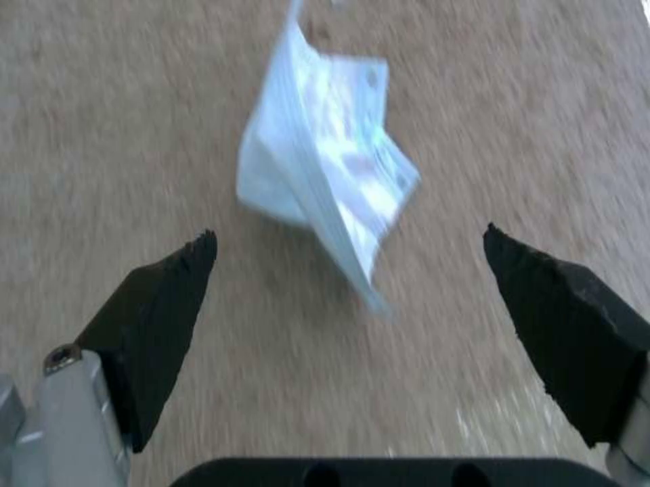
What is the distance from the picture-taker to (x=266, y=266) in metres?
0.160

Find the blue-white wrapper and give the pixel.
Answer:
[325, 175]

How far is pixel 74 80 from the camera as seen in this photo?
152 mm

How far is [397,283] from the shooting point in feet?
0.576

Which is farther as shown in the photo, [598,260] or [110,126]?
[598,260]

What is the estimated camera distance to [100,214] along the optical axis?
0.477 ft

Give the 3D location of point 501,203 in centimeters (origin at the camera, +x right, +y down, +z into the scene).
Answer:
(10.7, -1.9, 20.2)

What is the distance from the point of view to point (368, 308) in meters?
0.169

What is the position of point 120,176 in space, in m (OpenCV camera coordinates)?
(-0.094, -0.024, 0.150)

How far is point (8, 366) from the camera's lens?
0.129 metres

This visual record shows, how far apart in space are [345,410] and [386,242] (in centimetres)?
6.8

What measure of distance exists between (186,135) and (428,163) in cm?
13.2

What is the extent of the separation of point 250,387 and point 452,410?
0.104 meters

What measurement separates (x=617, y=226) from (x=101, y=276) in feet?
1.004

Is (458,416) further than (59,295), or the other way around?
(458,416)

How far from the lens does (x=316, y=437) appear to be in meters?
0.152

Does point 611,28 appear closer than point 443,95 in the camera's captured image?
No

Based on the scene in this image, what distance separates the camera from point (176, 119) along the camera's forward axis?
16.1 centimetres
